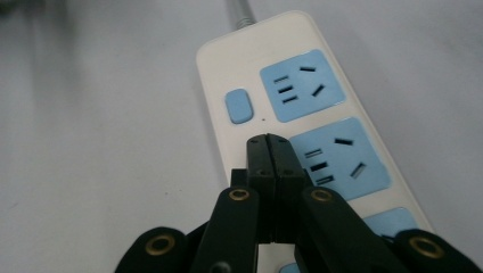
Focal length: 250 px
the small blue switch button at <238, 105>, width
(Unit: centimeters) ~1.1 centimeters
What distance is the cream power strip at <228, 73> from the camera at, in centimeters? ~13.4 centimeters
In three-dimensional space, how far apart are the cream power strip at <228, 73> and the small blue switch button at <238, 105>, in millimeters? ~22 millimeters
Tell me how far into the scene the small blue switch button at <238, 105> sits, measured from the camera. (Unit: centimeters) ~12.4 centimeters
